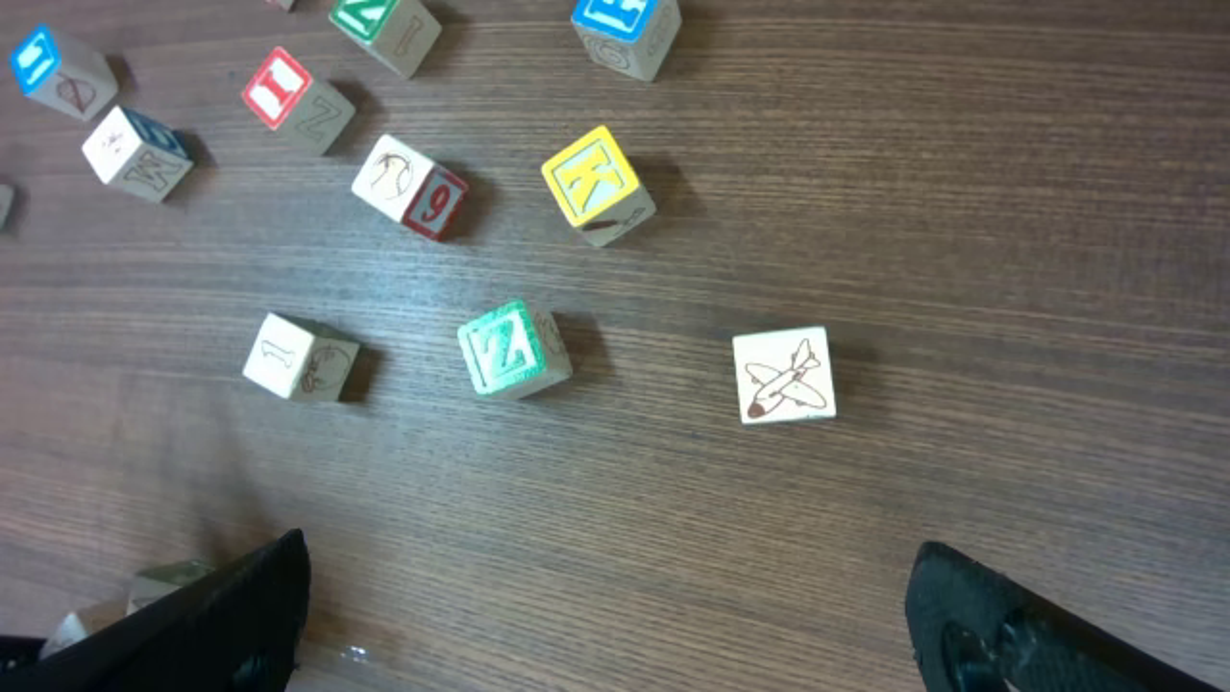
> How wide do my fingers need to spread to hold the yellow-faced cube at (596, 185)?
3.0 cm
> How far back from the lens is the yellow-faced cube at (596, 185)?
23.0 cm
